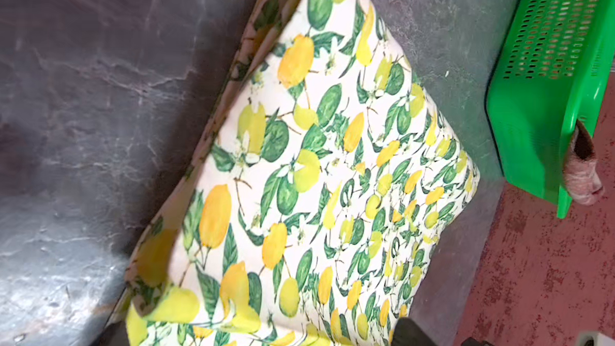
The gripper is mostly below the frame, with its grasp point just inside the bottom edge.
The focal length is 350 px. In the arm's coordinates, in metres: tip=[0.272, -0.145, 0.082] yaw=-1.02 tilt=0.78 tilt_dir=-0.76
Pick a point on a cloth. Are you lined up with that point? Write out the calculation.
Cloth: at (279, 264)
Going straight down, the gripper lands at: (164, 260)
Gap right in the image ≈ 0.071 m
Gap up in the image ≈ -0.040 m
Image right, in the arm's axes = (cos(yaw), sin(yaw)) = (cos(-1.02), sin(-1.02)) = (0.523, -0.852)
Image up, in the arm's axes = (-sin(yaw), cos(yaw)) = (0.852, 0.523)
Move = gap right × image right + gap up × image up = 0.071 × (0.523, -0.852) + (-0.040) × (0.852, 0.523) = (0.003, -0.081) m
Target = tip + move = (0.272, -0.145) + (0.003, -0.081) = (0.275, -0.226) m
Length of the move = √(0.003² + (-0.081)²) = 0.081 m
Lined up (within 0.02 m)? 0.081 ≥ 0.02, so no
